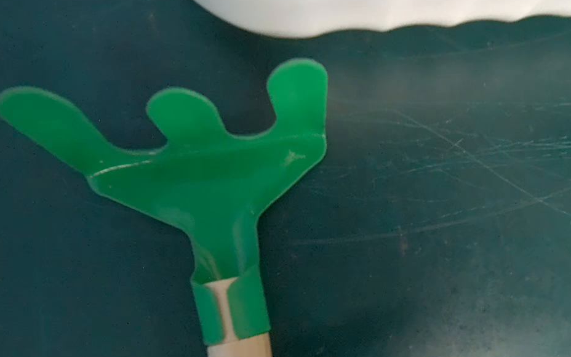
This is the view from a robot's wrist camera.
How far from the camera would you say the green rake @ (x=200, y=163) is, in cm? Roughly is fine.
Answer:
14
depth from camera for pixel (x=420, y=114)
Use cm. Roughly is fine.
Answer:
14
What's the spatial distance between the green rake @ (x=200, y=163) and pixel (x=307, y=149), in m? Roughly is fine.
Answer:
0.03
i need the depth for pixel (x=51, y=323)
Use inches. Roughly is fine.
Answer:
6
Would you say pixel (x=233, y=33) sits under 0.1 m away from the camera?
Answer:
No.
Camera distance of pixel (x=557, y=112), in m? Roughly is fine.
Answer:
0.14
